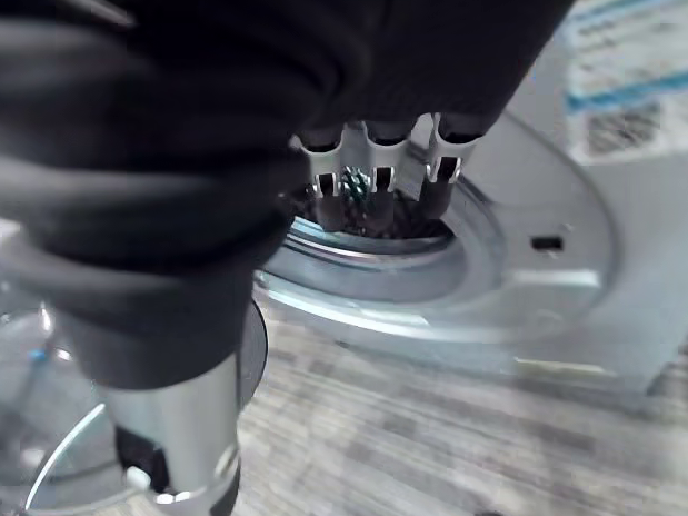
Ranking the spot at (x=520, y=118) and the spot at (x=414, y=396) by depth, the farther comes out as the spot at (x=414, y=396).
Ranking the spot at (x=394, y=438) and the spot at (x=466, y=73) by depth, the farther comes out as the spot at (x=394, y=438).
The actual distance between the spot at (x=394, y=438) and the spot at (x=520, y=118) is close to 63.5 cm.
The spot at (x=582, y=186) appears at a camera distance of 22.0 cm.
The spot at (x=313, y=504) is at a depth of 68.8 cm.
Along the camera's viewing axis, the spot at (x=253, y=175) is 6.0 cm out.
